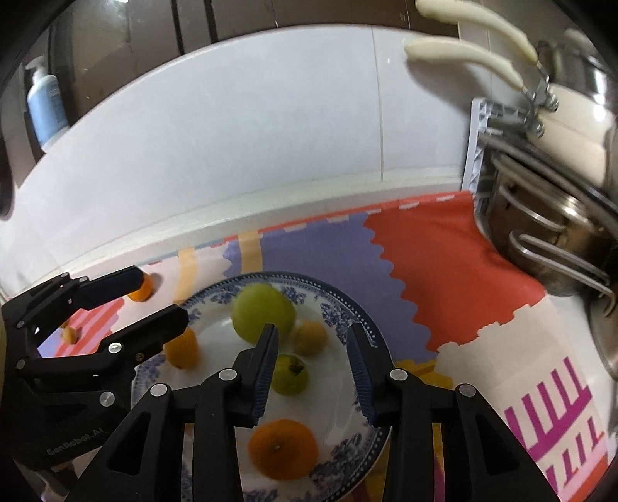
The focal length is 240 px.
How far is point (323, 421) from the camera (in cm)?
13.5
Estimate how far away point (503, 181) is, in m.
0.180
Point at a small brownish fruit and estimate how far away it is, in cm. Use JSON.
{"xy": [311, 338], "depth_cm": 17.2}
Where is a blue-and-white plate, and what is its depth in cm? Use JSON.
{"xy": [348, 309], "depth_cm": 19.0}
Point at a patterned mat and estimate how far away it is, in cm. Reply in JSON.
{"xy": [444, 270], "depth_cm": 21.9}
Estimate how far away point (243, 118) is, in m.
0.206
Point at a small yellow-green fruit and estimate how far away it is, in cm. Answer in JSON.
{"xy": [290, 375], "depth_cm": 14.4}
